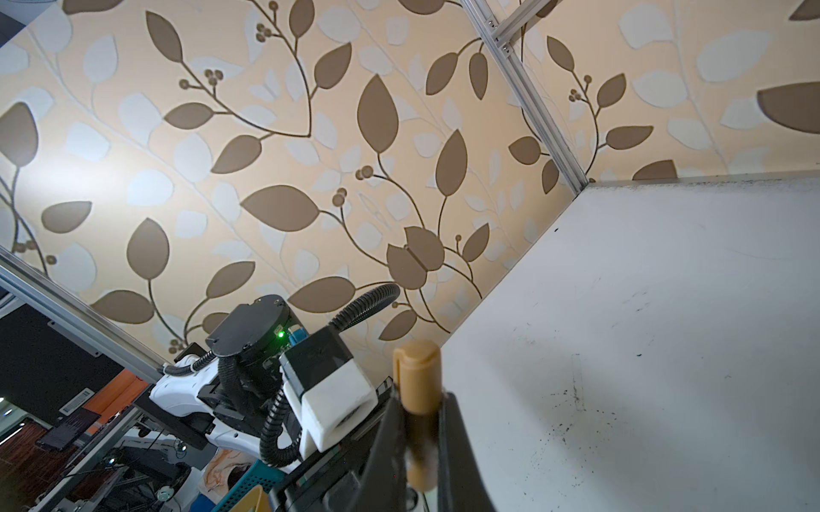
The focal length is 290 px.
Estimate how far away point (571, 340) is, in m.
0.48
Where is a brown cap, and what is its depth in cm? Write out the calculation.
Pixel: (417, 358)
Edge pixels: (416, 340), (418, 414)
Size in pixels = √((418 − 416)² + (414 − 340)²) = 74 px
Physical size ≈ 2.0 cm
Depth = focal length × physical size ÷ size in pixels = 290 × 2.0 ÷ 74 = 7.8 cm
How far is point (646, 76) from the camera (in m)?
0.51
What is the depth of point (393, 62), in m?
0.65
